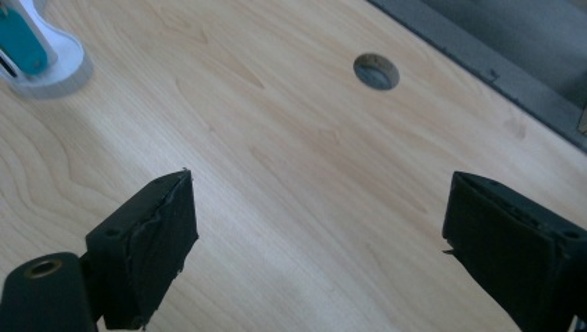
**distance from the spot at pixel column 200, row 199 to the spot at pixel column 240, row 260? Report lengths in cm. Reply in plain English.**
The Euclidean distance from the spot at pixel column 200, row 199 to the spot at pixel column 240, row 260 measures 5.2 centimeters.

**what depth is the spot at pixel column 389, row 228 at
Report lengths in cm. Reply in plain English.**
In camera coordinates, the spot at pixel column 389, row 228 has a depth of 23.7 centimeters.

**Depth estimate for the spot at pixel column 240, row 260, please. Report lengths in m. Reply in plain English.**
The spot at pixel column 240, row 260 is at a depth of 0.205 meters.

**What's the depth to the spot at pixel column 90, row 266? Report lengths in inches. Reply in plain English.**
From where the picture was taken, the spot at pixel column 90, row 266 is about 2.4 inches away.

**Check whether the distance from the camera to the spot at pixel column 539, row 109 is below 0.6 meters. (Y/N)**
N

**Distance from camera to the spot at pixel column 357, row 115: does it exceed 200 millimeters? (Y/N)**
Y

